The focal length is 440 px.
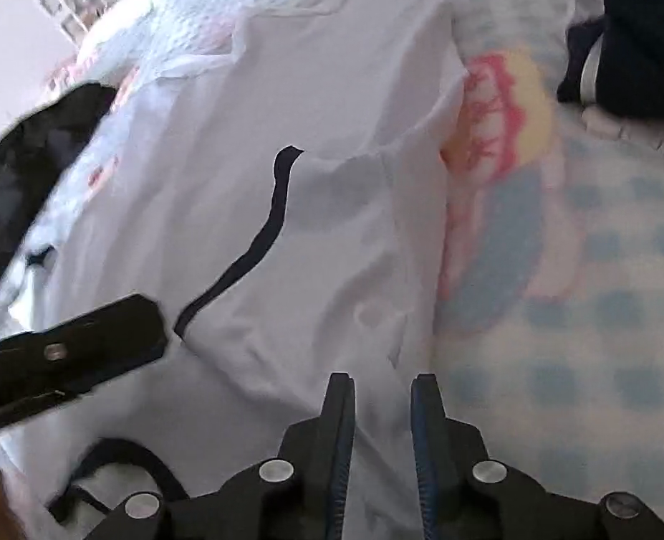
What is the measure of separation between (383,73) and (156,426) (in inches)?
9.53

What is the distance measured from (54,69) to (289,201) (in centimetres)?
295.5

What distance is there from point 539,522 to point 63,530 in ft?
1.002

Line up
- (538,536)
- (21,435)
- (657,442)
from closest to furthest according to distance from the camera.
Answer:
(538,536) → (657,442) → (21,435)

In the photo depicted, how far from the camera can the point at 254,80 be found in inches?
13.77

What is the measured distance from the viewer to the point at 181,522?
70 millimetres

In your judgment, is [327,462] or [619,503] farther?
[327,462]

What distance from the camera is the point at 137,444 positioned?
0.210 m

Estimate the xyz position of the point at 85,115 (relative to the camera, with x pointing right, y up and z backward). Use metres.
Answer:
(-0.424, 0.260, -0.640)

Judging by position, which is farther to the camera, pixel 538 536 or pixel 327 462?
pixel 327 462

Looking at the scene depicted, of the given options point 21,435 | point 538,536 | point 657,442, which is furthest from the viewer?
point 21,435

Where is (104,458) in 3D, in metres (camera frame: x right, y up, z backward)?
(-0.137, -0.109, -0.220)

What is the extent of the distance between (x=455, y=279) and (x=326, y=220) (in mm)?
63

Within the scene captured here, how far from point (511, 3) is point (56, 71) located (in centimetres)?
289.8

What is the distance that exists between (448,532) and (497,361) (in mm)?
102

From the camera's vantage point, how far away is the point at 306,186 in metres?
0.207

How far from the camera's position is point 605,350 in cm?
13.7

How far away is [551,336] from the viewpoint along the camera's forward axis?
152 millimetres

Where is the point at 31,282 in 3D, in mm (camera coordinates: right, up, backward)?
(-340, -12, -415)

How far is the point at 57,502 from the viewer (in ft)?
0.740

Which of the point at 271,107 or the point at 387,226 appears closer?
the point at 387,226

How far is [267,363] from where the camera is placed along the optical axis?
0.550 feet

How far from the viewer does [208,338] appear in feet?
0.603
